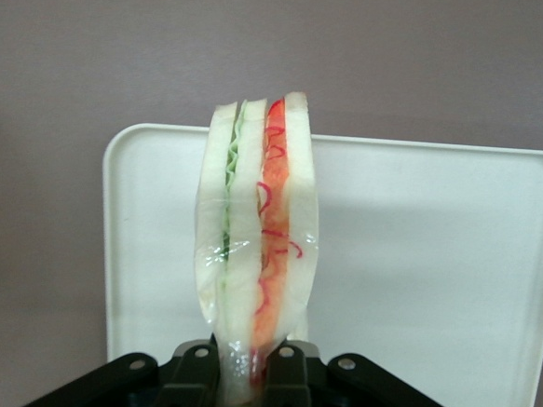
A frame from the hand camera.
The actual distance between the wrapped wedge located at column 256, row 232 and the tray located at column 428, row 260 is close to twenty-two centimetres.
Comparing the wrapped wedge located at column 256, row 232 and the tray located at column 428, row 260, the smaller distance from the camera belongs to the wrapped wedge.
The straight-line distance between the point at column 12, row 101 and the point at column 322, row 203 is twenty-five centimetres.
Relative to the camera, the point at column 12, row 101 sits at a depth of twenty-eight centimetres.
